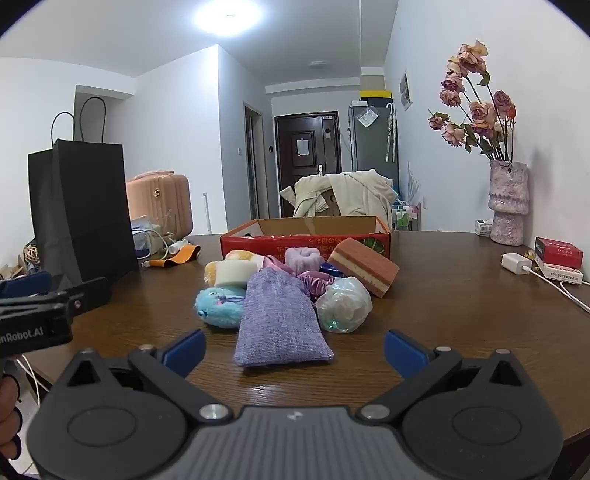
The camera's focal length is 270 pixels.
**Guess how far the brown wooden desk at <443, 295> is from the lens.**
0.37 m

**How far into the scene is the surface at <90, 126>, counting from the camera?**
2.91 m

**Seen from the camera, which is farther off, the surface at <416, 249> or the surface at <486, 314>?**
the surface at <416, 249>

